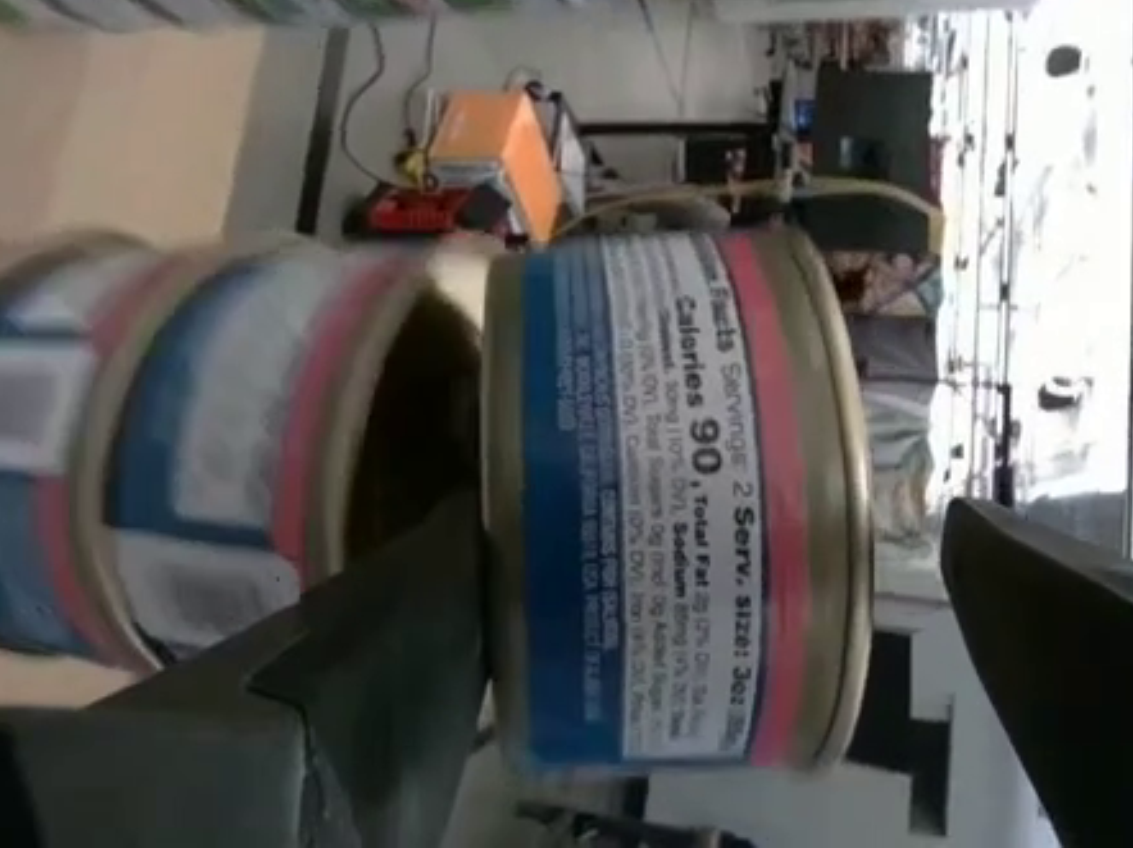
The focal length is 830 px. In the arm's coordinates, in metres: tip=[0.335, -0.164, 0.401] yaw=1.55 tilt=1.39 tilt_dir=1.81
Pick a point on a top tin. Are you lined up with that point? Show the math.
Top tin: pixel (675, 495)
Going straight down, the gripper lands at: (26, 495)
Offset right in the image ≈ -0.018 m (as if seen from straight overhead; perspective puts the point's pixel right of the landing spot)
Offset up in the image ≈ 0.010 m
Image right, in the arm's axes = (cos(yaw), sin(yaw)) = (cos(1.55), sin(1.55)) = (0.021, 1.000)
Image up, in the arm's axes = (-sin(yaw), cos(yaw)) = (-1.000, 0.021)
Move = offset right × image right + offset up × image up = -0.018 × (0.021, 1.000) + 0.010 × (-1.000, 0.021) = (-0.010, -0.018) m
New position = tip + move = (0.335, -0.164) + (-0.010, -0.018) = (0.325, -0.182) m
Distance to move = √((-0.010)² + (-0.018)²) = 0.021 m
Lined up (within 0.02 m)? 0.021 ≥ 0.02, so no
